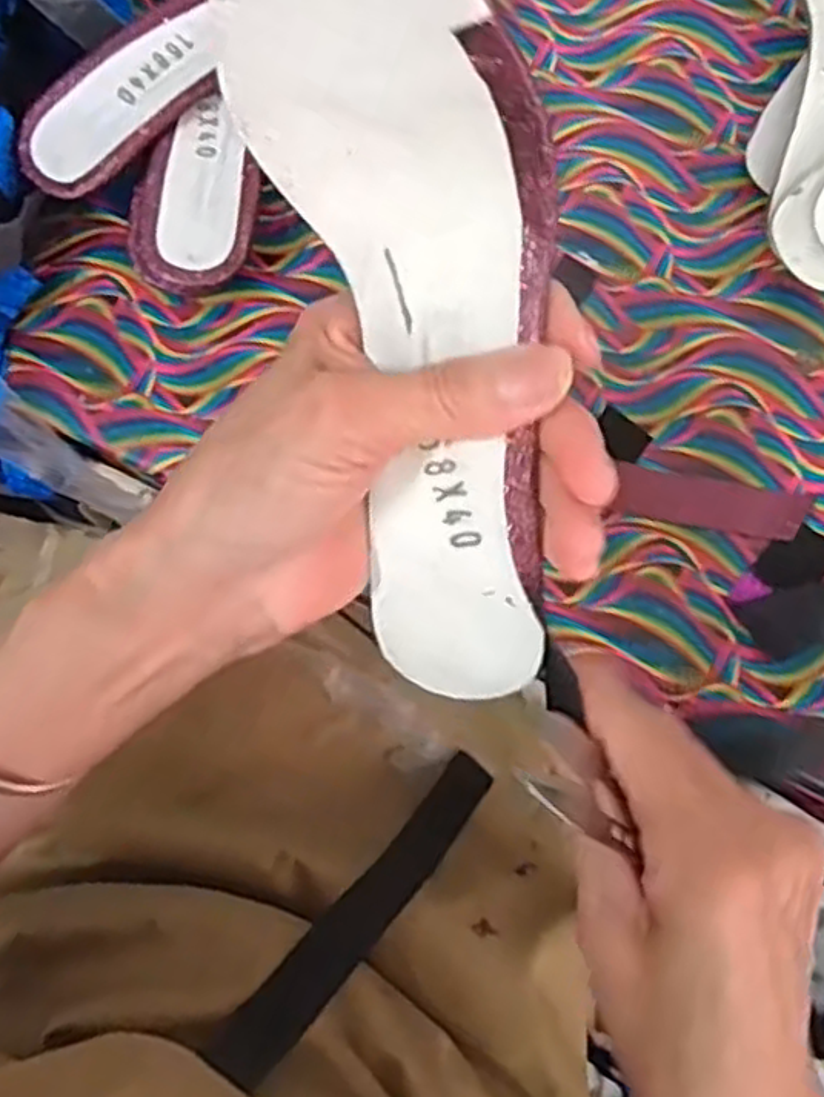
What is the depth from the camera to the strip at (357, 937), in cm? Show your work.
Edge pixels: (485, 770), (224, 1077)
Real size parallel to the image plane ≈ 19.2 cm
Size in the image = √((485 − 224)² + (1077 − 770)²) = 403 px
Focal length ≈ 920 px
Depth = focal length × real size / size in the image = 920 × 19.2 / 403 = 43.8 cm
